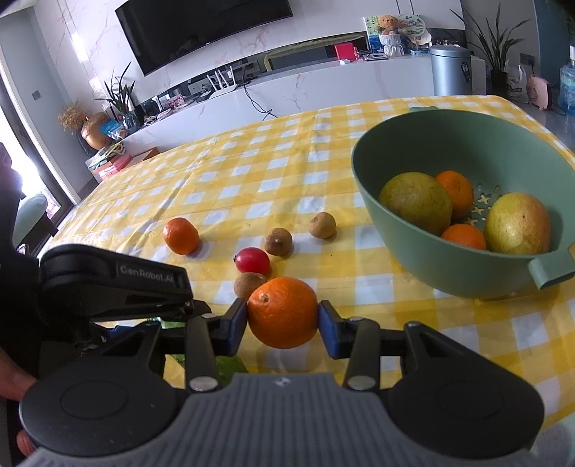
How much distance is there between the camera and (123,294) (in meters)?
0.104

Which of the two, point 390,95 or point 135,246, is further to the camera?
point 390,95

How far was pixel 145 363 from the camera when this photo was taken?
61 mm

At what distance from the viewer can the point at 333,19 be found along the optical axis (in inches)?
51.51

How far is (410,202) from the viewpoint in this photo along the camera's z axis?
0.179 metres

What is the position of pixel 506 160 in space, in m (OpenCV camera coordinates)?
(0.226, -0.083, 0.192)

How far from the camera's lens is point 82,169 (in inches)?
87.76

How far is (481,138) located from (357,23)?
1.762 meters

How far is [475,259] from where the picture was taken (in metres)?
0.110

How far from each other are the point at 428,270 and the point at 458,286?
0.96 inches

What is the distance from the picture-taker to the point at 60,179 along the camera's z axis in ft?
6.603

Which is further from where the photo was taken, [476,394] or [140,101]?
[140,101]

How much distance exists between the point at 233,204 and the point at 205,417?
0.321m

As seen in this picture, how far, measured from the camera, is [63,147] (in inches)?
77.45

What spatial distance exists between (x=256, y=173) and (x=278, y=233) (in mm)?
177

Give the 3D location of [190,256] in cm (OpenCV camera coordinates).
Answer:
(-10.8, 1.7, 30.0)

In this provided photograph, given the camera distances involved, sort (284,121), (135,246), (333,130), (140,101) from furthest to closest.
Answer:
(140,101) → (284,121) → (333,130) → (135,246)

